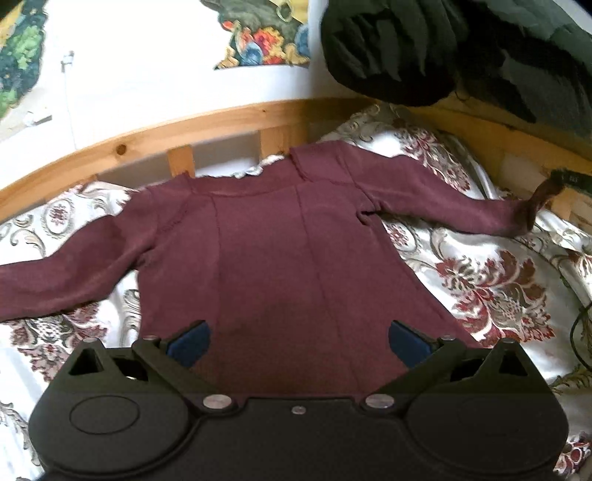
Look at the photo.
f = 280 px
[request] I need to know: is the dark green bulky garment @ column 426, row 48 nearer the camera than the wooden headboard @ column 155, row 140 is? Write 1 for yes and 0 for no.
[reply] 1
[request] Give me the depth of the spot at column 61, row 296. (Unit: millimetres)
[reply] 262 mm
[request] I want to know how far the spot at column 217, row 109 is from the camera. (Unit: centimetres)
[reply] 51 cm
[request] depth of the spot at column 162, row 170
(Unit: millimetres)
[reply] 508 mm
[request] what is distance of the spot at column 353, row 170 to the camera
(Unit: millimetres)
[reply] 496 mm
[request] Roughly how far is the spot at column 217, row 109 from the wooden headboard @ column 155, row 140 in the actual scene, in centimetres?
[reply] 15 cm
